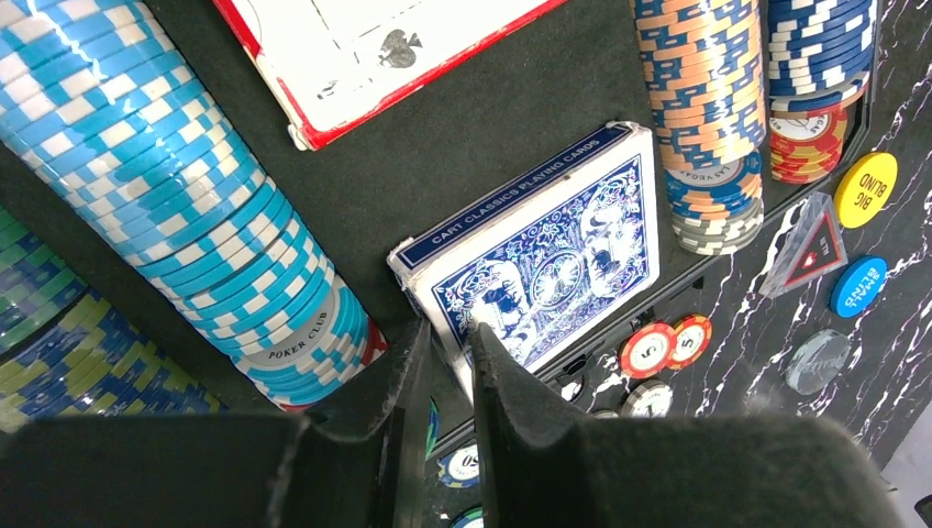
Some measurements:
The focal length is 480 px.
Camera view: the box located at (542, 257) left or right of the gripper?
Right!
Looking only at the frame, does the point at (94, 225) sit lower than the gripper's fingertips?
No.
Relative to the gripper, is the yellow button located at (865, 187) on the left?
No
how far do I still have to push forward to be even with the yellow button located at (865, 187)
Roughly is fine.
Roughly 0.15 m ahead of the tips.
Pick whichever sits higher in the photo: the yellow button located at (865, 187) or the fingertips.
The yellow button located at (865, 187) is higher in the photo.
